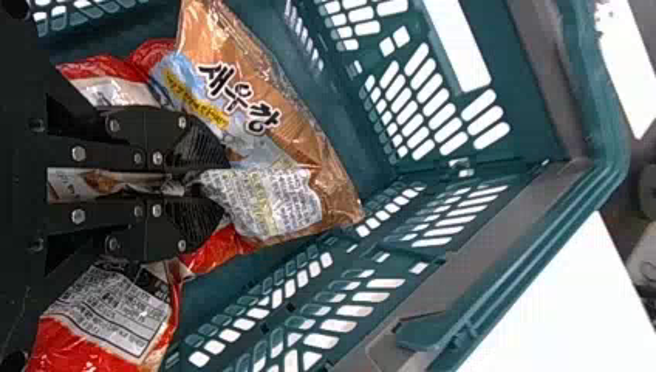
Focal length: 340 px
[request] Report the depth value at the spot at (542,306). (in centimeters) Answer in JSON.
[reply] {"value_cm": 36.6}
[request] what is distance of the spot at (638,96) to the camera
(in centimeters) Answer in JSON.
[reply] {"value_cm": 190.2}
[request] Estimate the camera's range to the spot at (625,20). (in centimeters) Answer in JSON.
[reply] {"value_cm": 185.5}
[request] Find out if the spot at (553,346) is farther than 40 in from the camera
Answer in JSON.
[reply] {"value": false}
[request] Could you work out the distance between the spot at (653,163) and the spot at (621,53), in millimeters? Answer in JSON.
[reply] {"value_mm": 682}
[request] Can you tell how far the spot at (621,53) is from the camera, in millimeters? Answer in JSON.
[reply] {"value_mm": 1831}
